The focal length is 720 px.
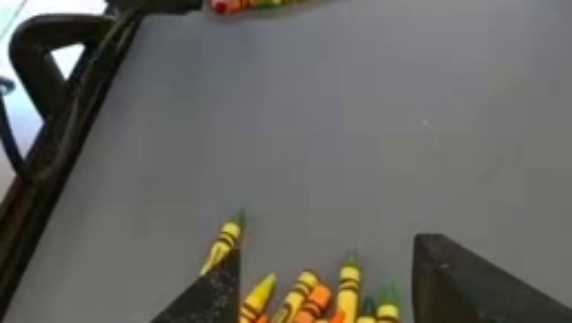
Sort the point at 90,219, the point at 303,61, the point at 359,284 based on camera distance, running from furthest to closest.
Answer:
the point at 303,61
the point at 90,219
the point at 359,284

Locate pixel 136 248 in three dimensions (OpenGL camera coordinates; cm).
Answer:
(-7.5, -4.3, -35.5)

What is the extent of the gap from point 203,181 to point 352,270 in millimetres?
106

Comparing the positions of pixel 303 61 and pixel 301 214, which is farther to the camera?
pixel 303 61

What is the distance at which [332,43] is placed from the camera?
0.443 m

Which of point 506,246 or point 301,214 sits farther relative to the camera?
point 301,214

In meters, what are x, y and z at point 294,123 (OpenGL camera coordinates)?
(0.004, 0.021, -0.397)

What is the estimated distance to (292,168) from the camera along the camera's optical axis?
0.373 m

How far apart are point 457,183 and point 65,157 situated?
217 mm

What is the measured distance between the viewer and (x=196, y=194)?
1.223 feet

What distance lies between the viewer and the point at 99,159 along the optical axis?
16.16 inches

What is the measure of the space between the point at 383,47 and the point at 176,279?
187 mm

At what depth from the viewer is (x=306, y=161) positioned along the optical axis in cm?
37.4

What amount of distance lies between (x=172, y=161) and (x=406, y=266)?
14.7 centimetres

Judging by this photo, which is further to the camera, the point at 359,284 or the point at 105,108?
the point at 105,108

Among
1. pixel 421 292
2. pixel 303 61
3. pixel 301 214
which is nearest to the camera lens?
pixel 421 292

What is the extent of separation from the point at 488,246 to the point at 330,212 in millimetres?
74

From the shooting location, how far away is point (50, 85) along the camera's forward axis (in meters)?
0.487

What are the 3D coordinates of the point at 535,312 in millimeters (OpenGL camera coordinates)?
(26, -16, -79)

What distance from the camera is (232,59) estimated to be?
0.454 m

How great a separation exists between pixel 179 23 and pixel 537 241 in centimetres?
29.0

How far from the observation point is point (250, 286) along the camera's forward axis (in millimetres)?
324

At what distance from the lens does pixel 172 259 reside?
1.131ft
